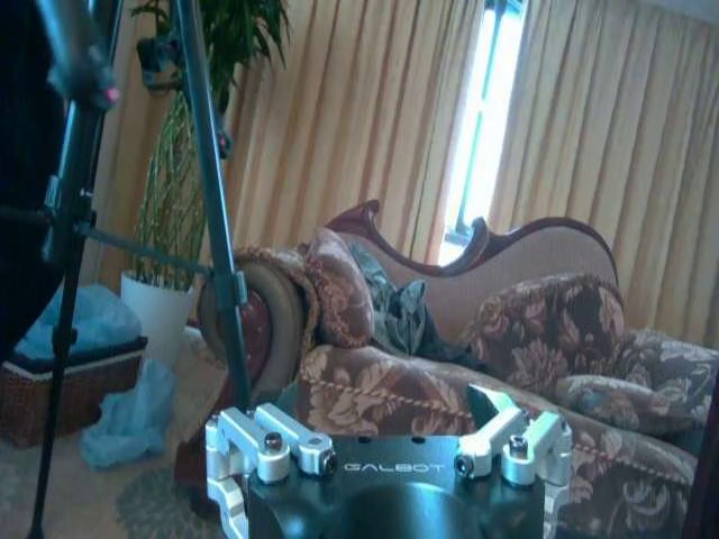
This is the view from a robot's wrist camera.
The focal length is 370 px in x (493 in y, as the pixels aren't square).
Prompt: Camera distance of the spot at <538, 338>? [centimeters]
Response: 163.5 cm.

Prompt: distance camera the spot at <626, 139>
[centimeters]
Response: Looks like 253.9 cm.

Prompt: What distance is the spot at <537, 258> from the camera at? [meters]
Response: It's about 1.964 m away.

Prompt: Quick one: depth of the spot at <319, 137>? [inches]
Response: It's about 97.4 in away.

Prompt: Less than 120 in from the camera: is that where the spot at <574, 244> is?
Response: yes

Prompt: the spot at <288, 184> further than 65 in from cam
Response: yes

